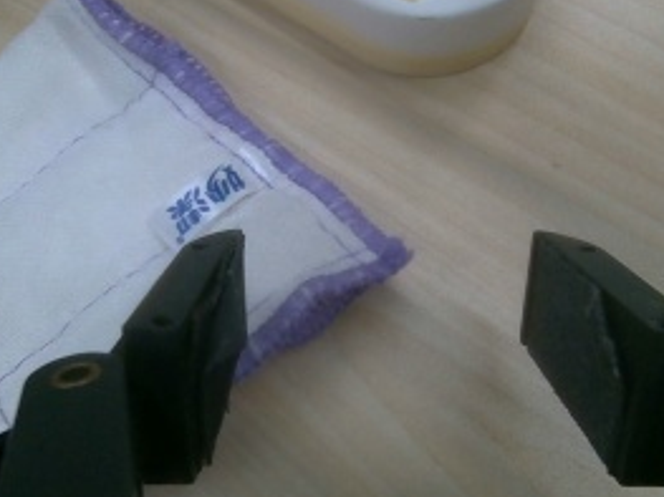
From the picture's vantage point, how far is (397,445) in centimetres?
12.7

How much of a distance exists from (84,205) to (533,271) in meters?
0.116

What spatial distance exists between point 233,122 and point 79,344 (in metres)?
0.069

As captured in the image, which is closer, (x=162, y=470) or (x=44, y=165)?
(x=162, y=470)

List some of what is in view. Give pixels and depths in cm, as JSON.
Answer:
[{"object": "cloth", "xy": [16, 243], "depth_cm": 14.8}]

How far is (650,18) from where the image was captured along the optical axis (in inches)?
6.15

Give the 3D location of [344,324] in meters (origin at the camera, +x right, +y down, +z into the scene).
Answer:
(0.003, 0.019, 0.137)

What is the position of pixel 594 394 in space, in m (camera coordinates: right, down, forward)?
(0.038, 0.021, 0.079)

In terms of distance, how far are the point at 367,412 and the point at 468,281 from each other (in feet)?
0.133

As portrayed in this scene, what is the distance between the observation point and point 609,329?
7.6 centimetres

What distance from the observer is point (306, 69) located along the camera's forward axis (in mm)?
162

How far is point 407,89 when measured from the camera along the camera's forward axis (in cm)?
15.7

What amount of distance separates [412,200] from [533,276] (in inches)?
2.12

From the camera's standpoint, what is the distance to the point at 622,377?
73 mm

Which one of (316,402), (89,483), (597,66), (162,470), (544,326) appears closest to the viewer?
(89,483)

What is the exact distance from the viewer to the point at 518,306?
0.134m

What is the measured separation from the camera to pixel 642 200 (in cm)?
14.0
